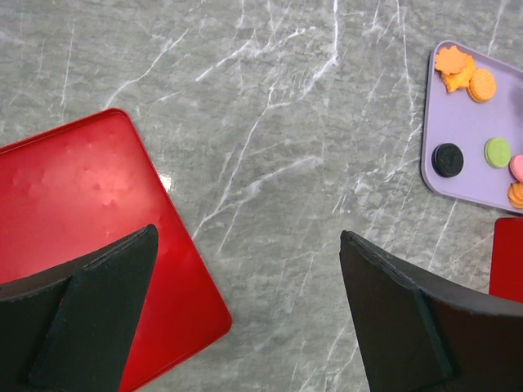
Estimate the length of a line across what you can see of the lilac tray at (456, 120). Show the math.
Real span ~ 21.9 cm
Edges: (472, 50), (472, 201)
Span in the image = 201 - 50 = 151 px
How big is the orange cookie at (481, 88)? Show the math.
Real span ~ 5.0 cm
Edges: (475, 101), (490, 71)
Span in the image = sqrt((490 - 475)**2 + (101 - 71)**2) = 34 px
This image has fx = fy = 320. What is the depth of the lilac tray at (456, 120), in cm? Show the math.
Depth = focal length * real span / span in the image = 320 * 21.9 / 151 = 46.4 cm
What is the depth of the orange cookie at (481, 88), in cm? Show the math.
Depth = focal length * real span / span in the image = 320 * 5.0 / 34 = 47.1 cm
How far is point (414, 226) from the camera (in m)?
0.41
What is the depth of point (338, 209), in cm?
38.1
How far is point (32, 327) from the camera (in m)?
0.07
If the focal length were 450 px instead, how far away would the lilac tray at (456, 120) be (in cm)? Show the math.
Depth = focal length * real span / span in the image = 450 * 21.9 / 151 = 65.3 cm
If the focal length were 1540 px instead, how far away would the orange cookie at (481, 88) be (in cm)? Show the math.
Depth = focal length * real span / span in the image = 1540 * 5.0 / 34 = 226.5 cm
